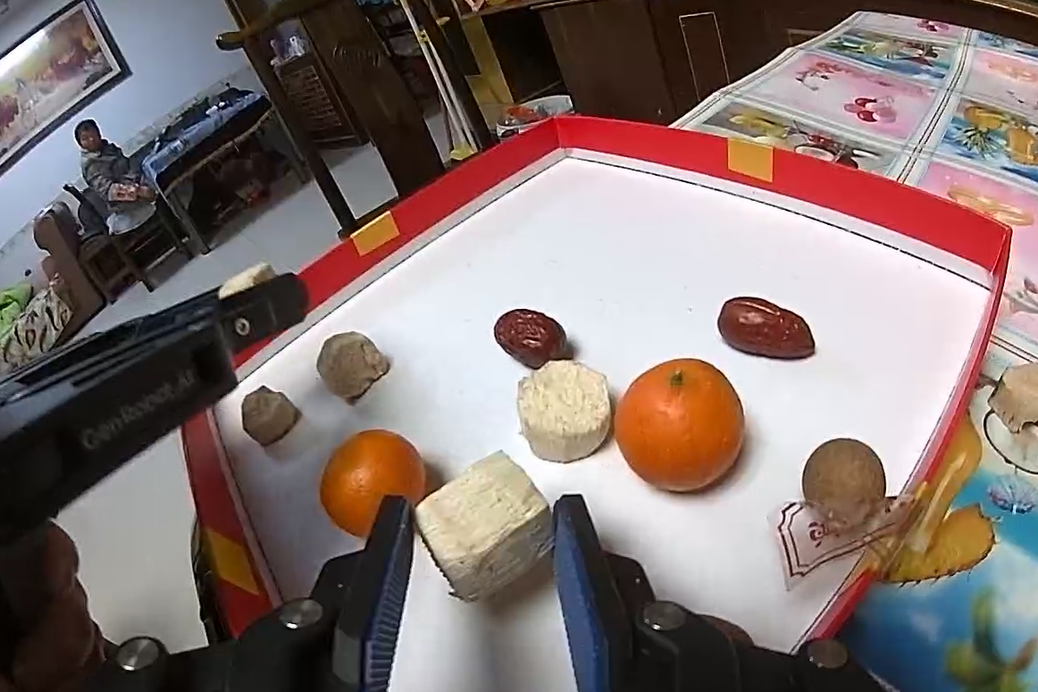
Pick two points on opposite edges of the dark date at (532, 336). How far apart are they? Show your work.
True size: about 1.8 cm
Edge pixels: (519, 361), (545, 315)
Size in pixels = sqrt((545 - 519)^2 + (361 - 315)^2) = 53 px
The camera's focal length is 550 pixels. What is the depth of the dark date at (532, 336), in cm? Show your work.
Distance = focal length * true size / size in pixels = 550 * 1.8 / 53 = 18.7 cm
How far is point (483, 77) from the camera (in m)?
1.948
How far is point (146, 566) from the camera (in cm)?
136.2
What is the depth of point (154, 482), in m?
1.658
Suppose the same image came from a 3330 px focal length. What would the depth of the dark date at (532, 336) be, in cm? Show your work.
Distance = focal length * true size / size in pixels = 3330 * 1.8 / 53 = 113.1 cm
